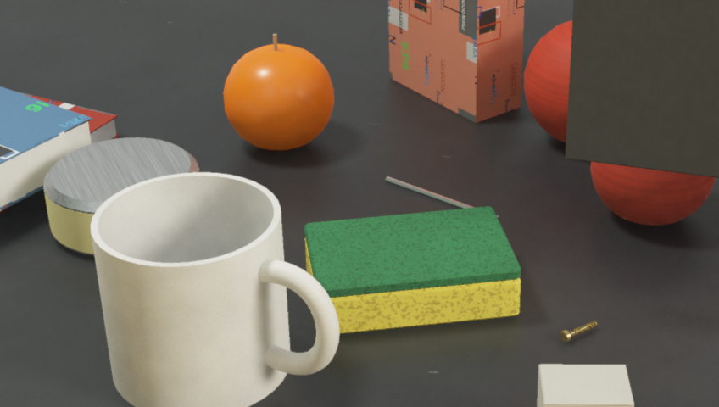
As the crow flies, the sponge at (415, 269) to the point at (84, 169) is 8.1in.
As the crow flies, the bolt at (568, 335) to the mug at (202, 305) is 7.1in.
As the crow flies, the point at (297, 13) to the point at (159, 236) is 16.8in.
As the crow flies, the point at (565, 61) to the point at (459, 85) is 3.7in.
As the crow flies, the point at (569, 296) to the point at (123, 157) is 10.2in.
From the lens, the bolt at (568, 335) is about 24.7in away.
